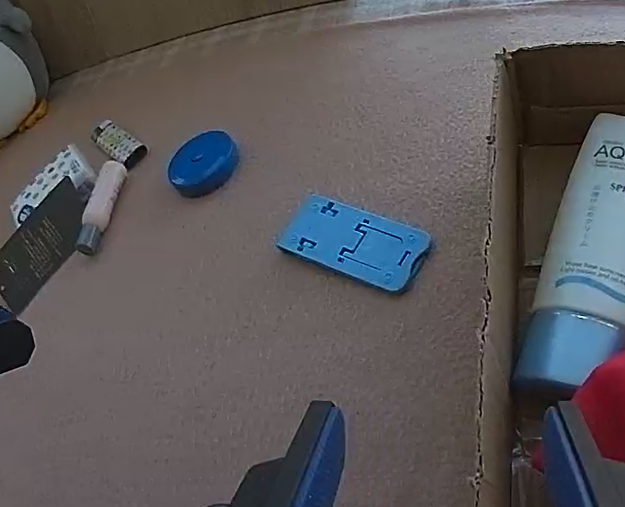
Operator: Is the surface at (265, 287) in front of the surface at (319, 72), as seen from the camera? Answer yes or no.
Robot: Yes.
Operator: At what distance from the camera does the surface at (465, 166) appear?
Robot: 0.29 m.
Operator: The surface at (30, 461) — depth?
Robot: 0.29 m.
Operator: From this vantage point, how far off is the surface at (269, 306)?
Robot: 0.28 m.
Operator: Can you tell how far the surface at (426, 358) is from the camera?
Robot: 0.23 m.
Operator: Camera distance of the surface at (146, 152)?
Robot: 0.41 m.
